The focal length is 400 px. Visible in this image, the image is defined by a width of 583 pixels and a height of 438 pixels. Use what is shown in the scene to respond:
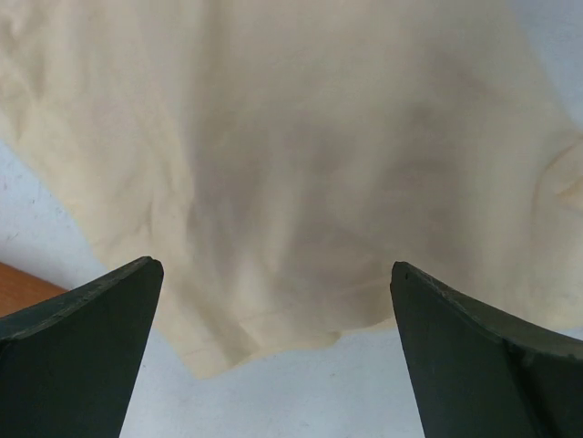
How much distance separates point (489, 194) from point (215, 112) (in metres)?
0.112

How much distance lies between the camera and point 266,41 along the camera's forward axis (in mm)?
144

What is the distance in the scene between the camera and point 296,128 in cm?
15.4

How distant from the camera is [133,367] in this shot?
0.124 meters

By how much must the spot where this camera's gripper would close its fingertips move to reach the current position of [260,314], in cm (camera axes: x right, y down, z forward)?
(-0.9, 2.8, 4.2)

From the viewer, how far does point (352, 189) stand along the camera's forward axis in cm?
16.0

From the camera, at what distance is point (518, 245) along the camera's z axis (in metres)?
0.158

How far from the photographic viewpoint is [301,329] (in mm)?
191

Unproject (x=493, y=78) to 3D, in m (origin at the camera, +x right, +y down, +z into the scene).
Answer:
(0.070, -0.048, 0.137)

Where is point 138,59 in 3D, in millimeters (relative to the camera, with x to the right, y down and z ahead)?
(-60, -62, 154)

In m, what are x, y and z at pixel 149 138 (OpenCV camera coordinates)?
(-0.060, -0.034, 0.165)

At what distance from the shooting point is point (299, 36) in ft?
0.464

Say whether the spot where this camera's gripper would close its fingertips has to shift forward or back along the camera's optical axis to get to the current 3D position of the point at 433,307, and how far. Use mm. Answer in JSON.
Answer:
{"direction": "back", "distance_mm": 44}

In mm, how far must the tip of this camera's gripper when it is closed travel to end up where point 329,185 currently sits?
41

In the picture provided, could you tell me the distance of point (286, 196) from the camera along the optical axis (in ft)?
0.543

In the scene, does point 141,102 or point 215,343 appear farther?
point 215,343

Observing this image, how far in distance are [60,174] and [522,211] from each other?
198 mm

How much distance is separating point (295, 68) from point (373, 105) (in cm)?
3.2

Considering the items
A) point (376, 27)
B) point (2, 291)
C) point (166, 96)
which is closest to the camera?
point (376, 27)

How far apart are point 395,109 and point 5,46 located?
160mm

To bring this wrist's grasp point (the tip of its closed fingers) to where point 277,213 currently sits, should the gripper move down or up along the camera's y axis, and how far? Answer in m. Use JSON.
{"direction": "up", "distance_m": 0.021}

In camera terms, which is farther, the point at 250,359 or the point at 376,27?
the point at 250,359

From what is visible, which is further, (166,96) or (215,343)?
(215,343)

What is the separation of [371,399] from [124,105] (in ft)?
0.596

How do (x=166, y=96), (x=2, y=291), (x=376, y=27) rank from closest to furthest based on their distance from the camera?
1. (x=376, y=27)
2. (x=166, y=96)
3. (x=2, y=291)

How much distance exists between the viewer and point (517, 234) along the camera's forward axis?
156 millimetres
